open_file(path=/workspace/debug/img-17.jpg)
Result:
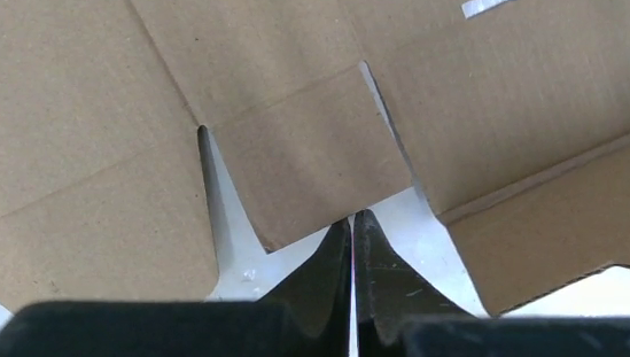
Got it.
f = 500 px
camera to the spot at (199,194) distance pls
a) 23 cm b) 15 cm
b
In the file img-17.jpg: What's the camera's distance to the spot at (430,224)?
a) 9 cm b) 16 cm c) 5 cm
b
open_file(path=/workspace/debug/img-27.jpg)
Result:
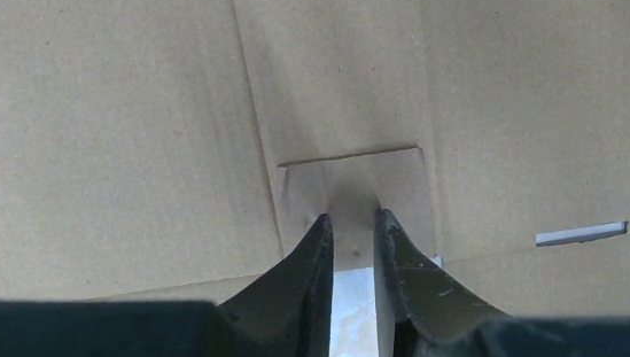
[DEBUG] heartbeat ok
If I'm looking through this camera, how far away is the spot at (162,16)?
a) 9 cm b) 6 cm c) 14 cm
c
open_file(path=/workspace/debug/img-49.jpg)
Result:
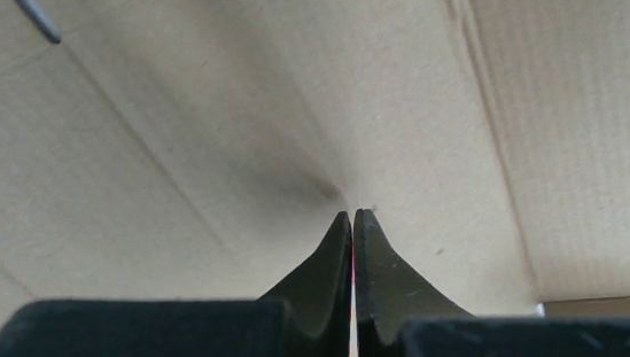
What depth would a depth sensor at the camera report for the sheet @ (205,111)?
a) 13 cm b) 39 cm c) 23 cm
a
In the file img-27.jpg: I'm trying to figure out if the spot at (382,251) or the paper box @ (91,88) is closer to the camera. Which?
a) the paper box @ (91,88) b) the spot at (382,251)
b
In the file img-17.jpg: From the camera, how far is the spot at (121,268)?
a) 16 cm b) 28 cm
a
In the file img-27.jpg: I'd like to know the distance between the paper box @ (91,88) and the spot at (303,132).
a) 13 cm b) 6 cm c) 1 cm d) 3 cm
b
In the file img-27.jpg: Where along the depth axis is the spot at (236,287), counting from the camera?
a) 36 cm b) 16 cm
b
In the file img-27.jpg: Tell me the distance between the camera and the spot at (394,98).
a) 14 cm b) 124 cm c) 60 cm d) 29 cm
a
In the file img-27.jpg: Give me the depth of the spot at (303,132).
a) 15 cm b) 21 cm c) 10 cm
a
